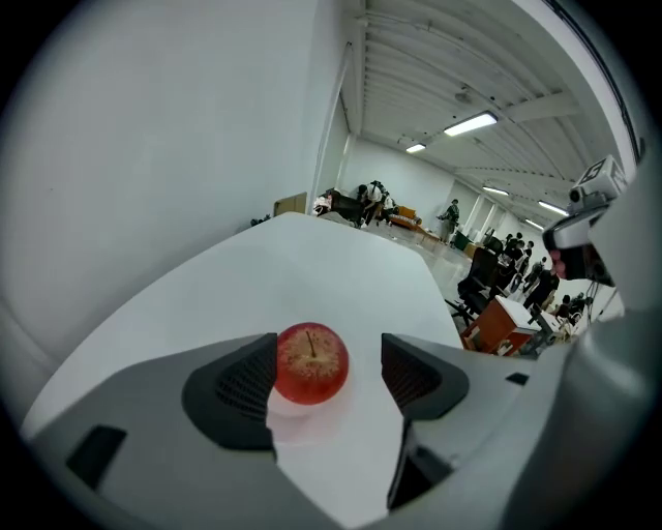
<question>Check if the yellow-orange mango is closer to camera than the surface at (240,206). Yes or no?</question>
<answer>yellow-orange mango not found</answer>
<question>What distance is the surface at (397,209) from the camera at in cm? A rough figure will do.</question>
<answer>514</answer>
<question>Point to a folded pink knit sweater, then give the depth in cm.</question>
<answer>not in this picture</answer>
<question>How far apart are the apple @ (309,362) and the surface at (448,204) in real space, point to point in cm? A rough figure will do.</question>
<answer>660</answer>
